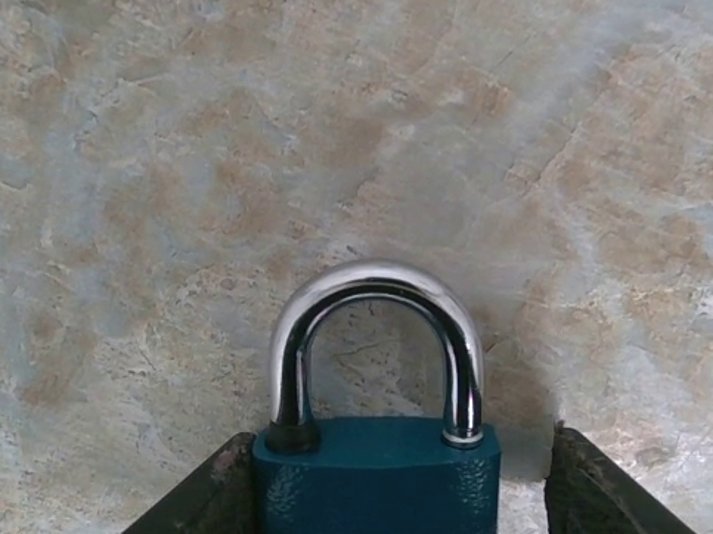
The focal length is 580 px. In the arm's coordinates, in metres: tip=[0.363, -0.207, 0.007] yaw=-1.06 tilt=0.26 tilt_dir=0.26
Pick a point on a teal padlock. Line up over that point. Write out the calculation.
Teal padlock: pixel (378, 518)
Going straight down, the gripper lands at: (406, 463)
Gap right in the image ≈ -0.005 m
Gap up in the image ≈ 0.001 m
Image right, in the arm's axes = (cos(yaw), sin(yaw)) = (cos(-1.06), sin(-1.06)) = (0.489, -0.872)
Image up, in the arm's axes = (-sin(yaw), cos(yaw)) = (0.872, 0.489)
Move = gap right × image right + gap up × image up = -0.005 × (0.489, -0.872) + 0.001 × (0.872, 0.489) = (-0.002, 0.005) m
Target = tip + move = (0.363, -0.207) + (-0.002, 0.005) = (0.361, -0.202) m
Distance to move = √((-0.002)² + 0.005²) = 0.005 m
Already lined up (within 0.02 m)? 0.005 < 0.02, so yes
